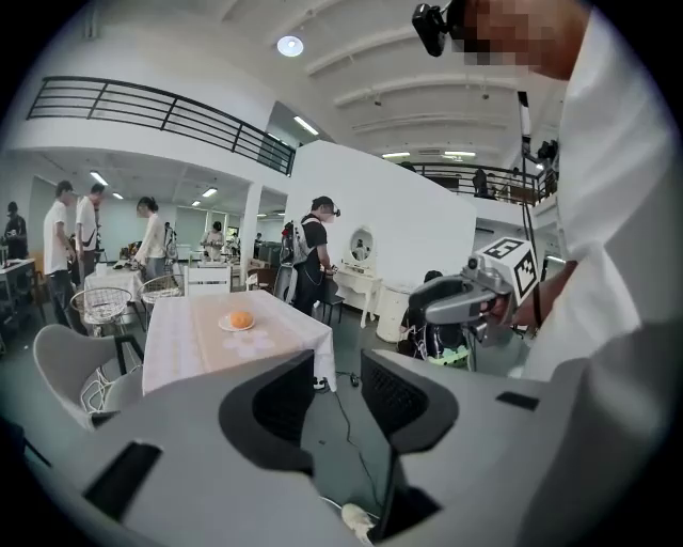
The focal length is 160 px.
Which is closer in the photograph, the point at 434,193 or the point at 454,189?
the point at 434,193

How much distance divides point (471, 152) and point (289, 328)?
8.304 metres

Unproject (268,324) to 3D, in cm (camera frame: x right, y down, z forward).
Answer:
(-32.4, 22.9, 66.8)

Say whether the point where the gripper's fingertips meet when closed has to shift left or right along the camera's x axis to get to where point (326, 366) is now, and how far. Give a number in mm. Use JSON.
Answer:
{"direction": "left", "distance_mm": 82}

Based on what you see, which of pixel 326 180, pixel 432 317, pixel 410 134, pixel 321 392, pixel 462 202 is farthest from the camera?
pixel 410 134

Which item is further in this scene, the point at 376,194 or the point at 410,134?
the point at 410,134

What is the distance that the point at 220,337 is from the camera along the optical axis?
0.487m

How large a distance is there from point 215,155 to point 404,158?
689.0cm

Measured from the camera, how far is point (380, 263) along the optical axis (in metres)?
2.642

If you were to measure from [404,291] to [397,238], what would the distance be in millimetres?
971

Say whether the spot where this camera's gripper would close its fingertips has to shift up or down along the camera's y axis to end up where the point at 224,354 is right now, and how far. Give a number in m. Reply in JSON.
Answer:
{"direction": "down", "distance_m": 0.203}

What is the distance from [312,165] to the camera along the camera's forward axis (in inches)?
131.68

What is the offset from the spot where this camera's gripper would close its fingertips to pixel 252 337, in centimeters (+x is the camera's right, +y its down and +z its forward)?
(-34.3, 19.0, 43.4)

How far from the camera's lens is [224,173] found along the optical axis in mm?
2482

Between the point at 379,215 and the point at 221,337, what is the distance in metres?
2.684

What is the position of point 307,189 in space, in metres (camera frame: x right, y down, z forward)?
(-0.752, -1.917, 3.412)

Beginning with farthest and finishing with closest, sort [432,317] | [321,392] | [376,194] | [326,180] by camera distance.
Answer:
[326,180] → [376,194] → [321,392] → [432,317]

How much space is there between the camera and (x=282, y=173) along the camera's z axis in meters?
3.524

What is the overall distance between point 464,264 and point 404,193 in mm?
1431

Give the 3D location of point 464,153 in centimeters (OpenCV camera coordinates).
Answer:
(491.3, -475.4, 453.7)

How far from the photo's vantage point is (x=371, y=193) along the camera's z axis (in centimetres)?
265.8

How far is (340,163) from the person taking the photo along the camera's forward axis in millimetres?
2942

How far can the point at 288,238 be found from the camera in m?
1.357

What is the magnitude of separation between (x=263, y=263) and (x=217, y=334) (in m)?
2.583

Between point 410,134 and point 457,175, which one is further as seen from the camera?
point 410,134

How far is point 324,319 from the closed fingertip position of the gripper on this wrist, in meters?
2.504

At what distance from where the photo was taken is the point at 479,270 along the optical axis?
0.198m
